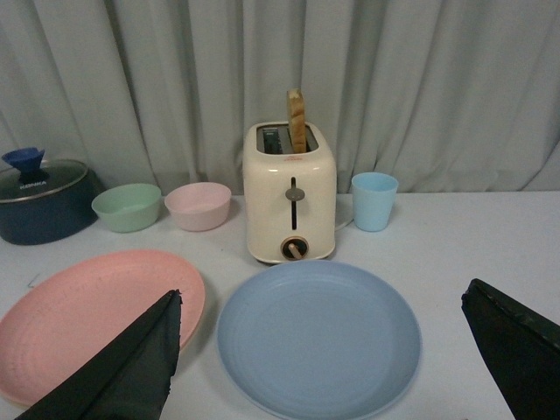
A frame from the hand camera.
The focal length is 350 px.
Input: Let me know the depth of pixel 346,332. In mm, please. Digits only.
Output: 413
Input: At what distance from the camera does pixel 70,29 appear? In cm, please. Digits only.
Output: 54.2
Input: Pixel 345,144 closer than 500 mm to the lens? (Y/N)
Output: N
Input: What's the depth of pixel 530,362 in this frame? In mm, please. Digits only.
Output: 75
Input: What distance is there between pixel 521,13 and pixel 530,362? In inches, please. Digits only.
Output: 26.2
